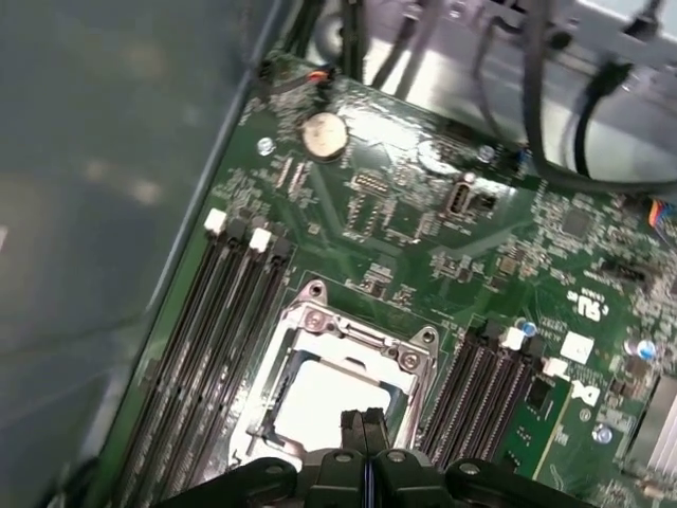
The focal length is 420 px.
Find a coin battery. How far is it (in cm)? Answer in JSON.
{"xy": [325, 133], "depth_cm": 18.7}
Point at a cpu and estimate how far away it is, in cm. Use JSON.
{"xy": [318, 397], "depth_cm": 18.5}
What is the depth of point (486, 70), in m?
0.21
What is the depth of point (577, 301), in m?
0.19
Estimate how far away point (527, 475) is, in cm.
16.3
